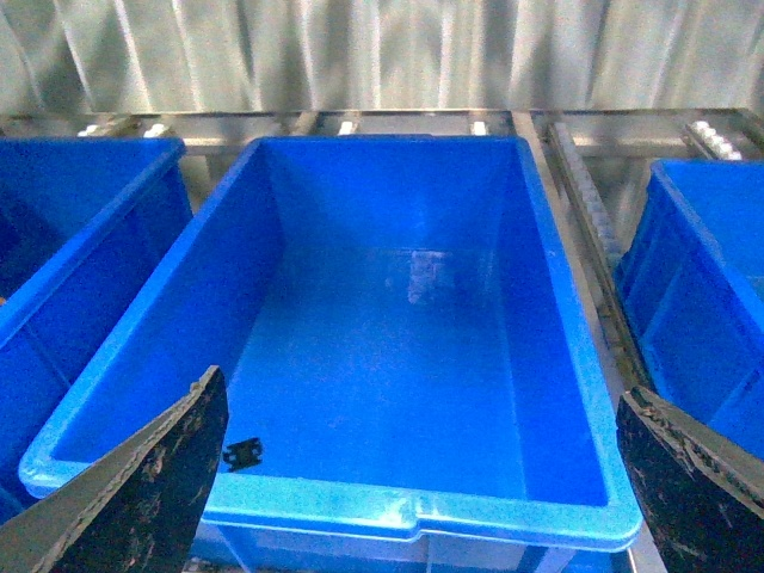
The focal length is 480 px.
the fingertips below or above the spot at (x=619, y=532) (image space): above
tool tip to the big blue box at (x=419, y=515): 16.1 centimeters
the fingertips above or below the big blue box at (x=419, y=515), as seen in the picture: above
